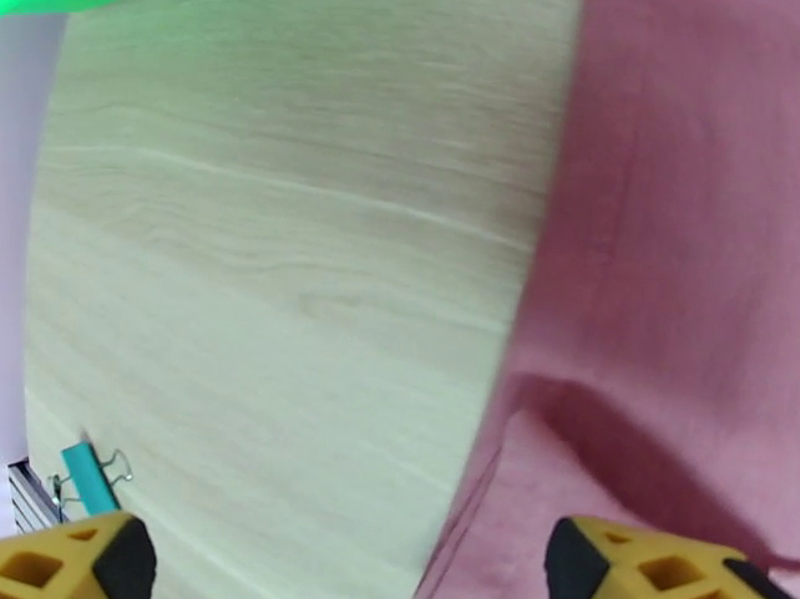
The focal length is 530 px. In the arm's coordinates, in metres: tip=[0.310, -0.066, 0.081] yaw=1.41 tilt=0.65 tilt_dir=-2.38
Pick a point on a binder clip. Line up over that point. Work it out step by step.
Binder clip: at (89, 476)
Spot straight below the gripper: (480, 426)
Gap right in the image: about -0.224 m
Gap up in the image: about -0.083 m
Image right, in the arm's axes = (cos(yaw), sin(yaw)) = (cos(1.41), sin(1.41)) = (0.160, 0.987)
Image up, in the arm's axes = (-sin(yaw), cos(yaw)) = (-0.987, 0.160)
Move = gap right * image right + gap up * image up = -0.224 * (0.160, 0.987) + (-0.083) * (-0.987, 0.160) = (0.046, -0.234) m
Goal = tip + move = (0.310, -0.066) + (0.046, -0.234) = (0.356, -0.300) m
Length of the move = sqrt(0.046^2 + (-0.234)^2) = 0.238 m
Lined up already (within 0.02 m)? 0.238 >= 0.02, so no
